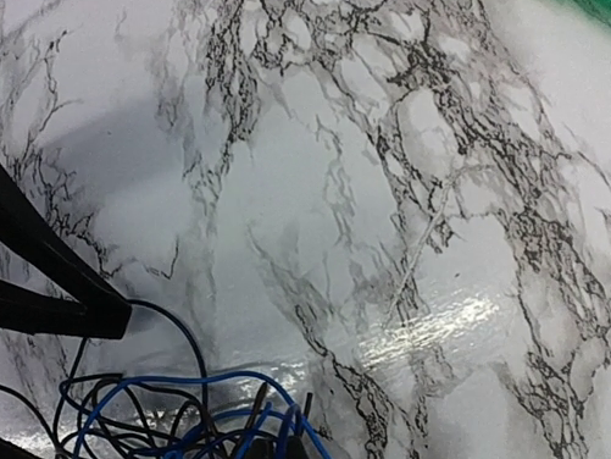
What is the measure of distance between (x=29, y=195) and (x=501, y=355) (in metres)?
0.218

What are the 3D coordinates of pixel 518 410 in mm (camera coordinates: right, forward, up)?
(83, 138, -68)

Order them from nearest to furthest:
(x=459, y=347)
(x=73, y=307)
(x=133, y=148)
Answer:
(x=73, y=307) < (x=459, y=347) < (x=133, y=148)

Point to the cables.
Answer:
(178,447)

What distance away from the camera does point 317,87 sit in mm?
172

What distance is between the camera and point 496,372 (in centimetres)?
14.2

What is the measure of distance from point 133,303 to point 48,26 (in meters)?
0.177

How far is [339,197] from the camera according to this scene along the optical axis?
0.527ft

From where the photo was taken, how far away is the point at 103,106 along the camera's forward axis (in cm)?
17.8

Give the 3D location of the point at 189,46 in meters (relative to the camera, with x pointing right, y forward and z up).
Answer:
(-0.054, 0.182, 0.087)

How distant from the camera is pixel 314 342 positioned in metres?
0.149

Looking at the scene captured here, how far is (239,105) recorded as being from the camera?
17.2cm

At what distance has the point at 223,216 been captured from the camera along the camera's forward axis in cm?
16.2

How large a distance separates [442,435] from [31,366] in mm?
175

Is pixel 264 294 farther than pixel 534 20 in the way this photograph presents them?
No

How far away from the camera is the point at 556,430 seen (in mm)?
134

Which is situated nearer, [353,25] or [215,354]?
[215,354]

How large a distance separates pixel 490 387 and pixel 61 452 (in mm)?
179
